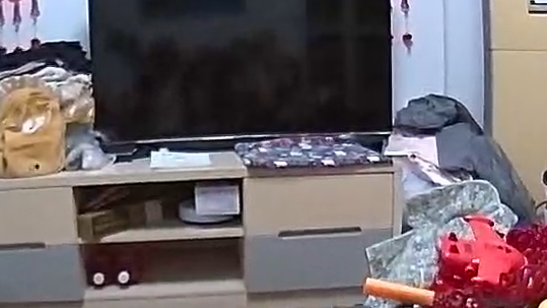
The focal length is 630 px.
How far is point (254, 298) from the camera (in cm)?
194.4
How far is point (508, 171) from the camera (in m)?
2.029
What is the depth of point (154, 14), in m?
2.081
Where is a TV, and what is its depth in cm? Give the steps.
Location: (204, 52)
Edge pixels: (91, 55), (391, 45)
Span in the image = √((391 - 91)² + (55 - 45)²) = 300 px
Real span ≈ 107.8 cm
Distance = focal length × real span / span in the image = 630 × 107.8 / 300 = 226.4 cm
